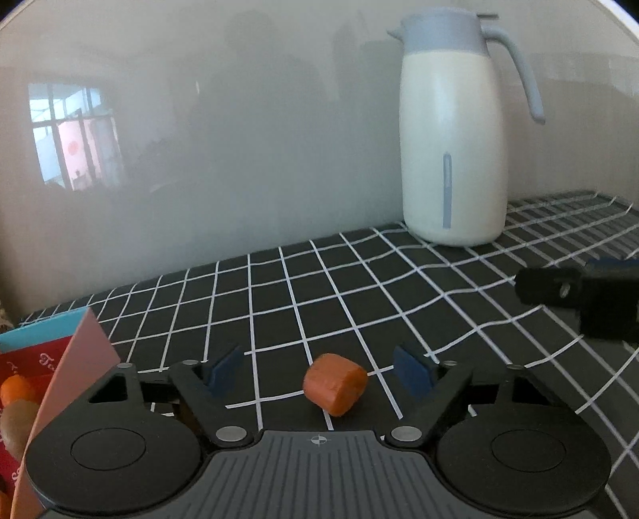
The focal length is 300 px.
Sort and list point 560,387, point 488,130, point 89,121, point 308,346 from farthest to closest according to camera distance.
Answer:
point 89,121 > point 488,130 > point 308,346 > point 560,387

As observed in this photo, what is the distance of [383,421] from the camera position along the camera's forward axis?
5.93 inches

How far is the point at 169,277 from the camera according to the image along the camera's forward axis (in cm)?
34.2

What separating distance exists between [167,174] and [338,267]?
9.53 inches

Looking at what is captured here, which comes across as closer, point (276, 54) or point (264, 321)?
point (264, 321)

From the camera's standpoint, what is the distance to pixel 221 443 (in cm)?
5.7

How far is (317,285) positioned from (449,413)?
218mm

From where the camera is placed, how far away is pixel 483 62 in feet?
0.69

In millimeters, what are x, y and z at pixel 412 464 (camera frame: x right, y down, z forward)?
(19, 39, 50)

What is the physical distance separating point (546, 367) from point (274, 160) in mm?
349

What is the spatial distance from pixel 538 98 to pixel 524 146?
22.8cm

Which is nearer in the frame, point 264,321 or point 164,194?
point 264,321

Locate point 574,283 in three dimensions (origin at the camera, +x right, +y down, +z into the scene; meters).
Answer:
(0.092, 0.003, 0.078)

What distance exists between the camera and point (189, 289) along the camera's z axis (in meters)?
0.31

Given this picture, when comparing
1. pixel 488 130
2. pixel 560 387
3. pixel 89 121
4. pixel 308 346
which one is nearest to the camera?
pixel 560 387

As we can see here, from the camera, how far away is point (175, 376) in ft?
0.29

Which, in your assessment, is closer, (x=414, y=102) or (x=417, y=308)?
(x=417, y=308)

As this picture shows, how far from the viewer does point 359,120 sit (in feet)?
1.11

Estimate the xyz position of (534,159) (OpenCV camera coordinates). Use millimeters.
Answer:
(384, -208, 400)

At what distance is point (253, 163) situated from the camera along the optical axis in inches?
13.46

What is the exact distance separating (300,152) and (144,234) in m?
0.23

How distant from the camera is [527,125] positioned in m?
0.37

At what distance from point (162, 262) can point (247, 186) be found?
0.16 meters
